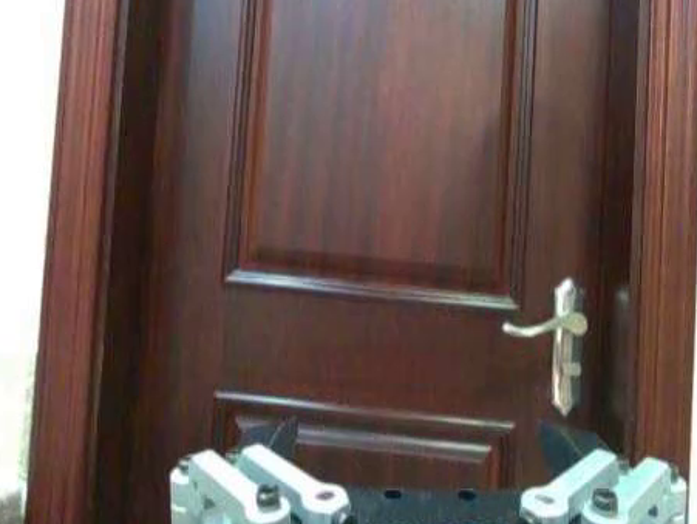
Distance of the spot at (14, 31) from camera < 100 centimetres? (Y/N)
Y

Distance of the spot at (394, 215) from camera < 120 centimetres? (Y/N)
Y

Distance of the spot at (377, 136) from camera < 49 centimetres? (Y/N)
N

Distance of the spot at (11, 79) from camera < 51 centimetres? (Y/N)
N

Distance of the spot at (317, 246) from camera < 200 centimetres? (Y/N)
Y

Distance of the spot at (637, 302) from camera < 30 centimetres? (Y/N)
N

